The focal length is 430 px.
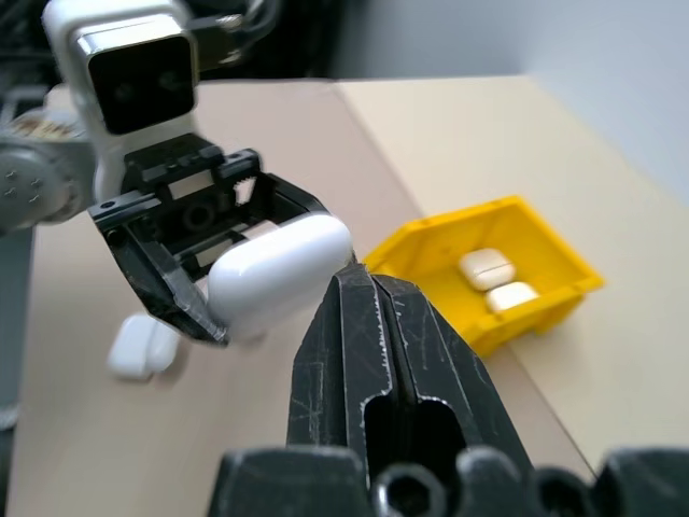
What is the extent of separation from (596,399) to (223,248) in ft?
1.124

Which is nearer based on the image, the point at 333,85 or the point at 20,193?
the point at 20,193

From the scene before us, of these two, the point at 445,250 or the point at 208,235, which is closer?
the point at 208,235

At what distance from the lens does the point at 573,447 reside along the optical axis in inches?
13.06

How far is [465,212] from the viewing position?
371mm

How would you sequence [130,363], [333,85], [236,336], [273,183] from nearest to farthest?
[236,336] < [273,183] < [130,363] < [333,85]

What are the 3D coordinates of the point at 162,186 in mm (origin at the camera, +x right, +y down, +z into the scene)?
(-70, -28, 170)

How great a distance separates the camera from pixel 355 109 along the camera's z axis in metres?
0.604

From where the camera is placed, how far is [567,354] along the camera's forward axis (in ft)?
1.261

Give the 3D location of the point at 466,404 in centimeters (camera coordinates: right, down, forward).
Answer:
(1.8, 2.1, 6.0)

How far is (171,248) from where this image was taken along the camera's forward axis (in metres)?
0.184

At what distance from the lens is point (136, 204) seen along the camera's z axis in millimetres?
168

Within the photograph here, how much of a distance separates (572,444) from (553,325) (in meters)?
0.100

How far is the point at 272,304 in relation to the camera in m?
0.134

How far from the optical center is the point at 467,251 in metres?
0.410

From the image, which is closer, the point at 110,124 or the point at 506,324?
the point at 110,124

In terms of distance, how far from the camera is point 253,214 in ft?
0.678

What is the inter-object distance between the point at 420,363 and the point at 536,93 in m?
0.818

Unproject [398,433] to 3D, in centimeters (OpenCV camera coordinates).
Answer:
(0.9, 2.5, 6.1)

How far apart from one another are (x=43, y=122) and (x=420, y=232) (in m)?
0.267

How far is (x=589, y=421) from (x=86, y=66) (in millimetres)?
409

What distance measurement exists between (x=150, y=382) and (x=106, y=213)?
0.619 ft

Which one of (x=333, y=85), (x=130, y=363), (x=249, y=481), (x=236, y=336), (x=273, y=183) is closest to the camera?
(x=249, y=481)
